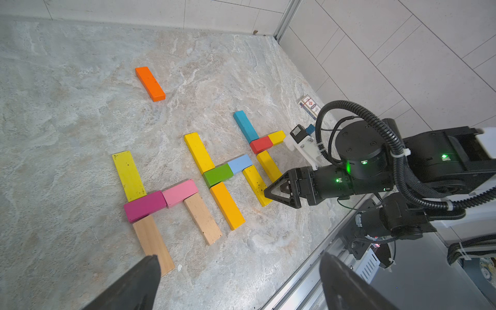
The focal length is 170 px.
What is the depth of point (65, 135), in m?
0.29
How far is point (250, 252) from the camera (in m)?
0.33
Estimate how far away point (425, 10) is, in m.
0.47
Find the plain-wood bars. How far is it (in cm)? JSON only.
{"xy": [153, 242], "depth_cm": 27.1}
